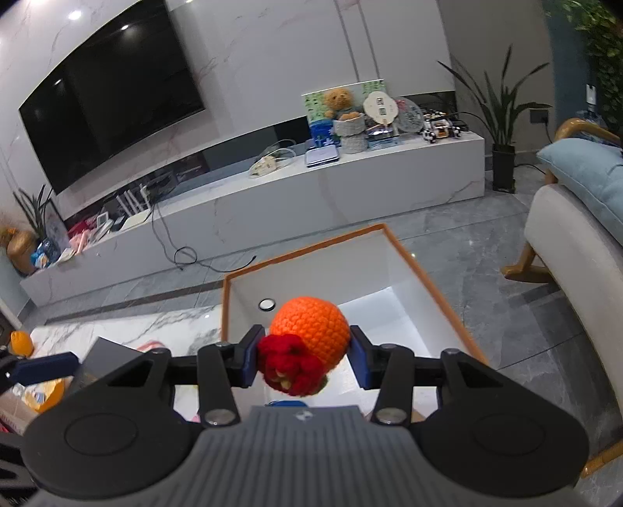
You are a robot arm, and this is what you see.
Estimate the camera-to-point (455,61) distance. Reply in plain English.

Point (455,61) sits about 1038 millimeters away.

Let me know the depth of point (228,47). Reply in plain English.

The camera is 1045 millimeters from point (228,47).

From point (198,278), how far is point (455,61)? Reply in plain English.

Looks like 1683 millimeters.

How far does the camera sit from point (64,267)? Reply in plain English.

1488 millimeters or so.

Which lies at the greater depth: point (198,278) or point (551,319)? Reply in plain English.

It would be point (198,278).

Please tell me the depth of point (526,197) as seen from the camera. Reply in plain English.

Roughly 1133 millimeters.

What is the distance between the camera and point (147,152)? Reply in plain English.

1348 millimeters.

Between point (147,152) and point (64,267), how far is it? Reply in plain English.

Best guess: 1028 millimeters.

